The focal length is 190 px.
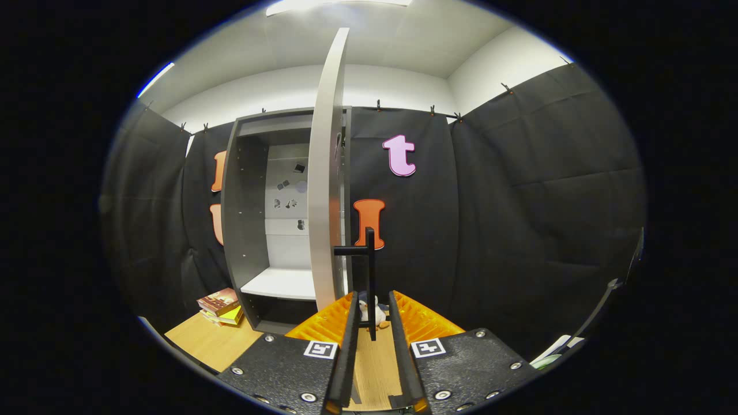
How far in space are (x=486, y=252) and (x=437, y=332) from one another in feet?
3.13

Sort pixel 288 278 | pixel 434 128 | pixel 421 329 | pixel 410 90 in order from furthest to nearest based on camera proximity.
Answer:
pixel 410 90, pixel 434 128, pixel 288 278, pixel 421 329

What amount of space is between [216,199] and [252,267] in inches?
25.42

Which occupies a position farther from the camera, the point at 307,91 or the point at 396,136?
the point at 307,91

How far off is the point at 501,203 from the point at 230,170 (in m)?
1.10

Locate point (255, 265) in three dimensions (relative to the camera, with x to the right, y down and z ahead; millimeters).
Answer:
(-444, 216, 582)

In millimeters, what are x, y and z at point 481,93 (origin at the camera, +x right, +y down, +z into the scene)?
(954, -1251, 1130)

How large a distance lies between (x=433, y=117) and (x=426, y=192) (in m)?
0.58

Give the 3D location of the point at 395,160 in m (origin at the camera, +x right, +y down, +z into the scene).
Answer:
(0.116, -0.341, 0.991)

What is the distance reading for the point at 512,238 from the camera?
70.8cm

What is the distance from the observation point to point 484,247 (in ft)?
2.84

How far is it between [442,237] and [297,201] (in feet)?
2.57

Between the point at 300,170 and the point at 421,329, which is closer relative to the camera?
the point at 421,329

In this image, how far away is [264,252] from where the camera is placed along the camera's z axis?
0.69 m

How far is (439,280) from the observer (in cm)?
101.1

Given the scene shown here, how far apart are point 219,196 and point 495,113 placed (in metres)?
1.64

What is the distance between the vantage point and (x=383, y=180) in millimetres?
986

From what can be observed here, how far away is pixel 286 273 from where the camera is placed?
0.65 meters

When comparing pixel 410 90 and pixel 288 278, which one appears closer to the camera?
pixel 288 278

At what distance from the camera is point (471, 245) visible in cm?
94.3

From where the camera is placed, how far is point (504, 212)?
759 mm

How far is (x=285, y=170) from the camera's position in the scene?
2.399 feet

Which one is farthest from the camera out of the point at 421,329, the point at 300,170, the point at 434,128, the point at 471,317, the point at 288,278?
the point at 434,128
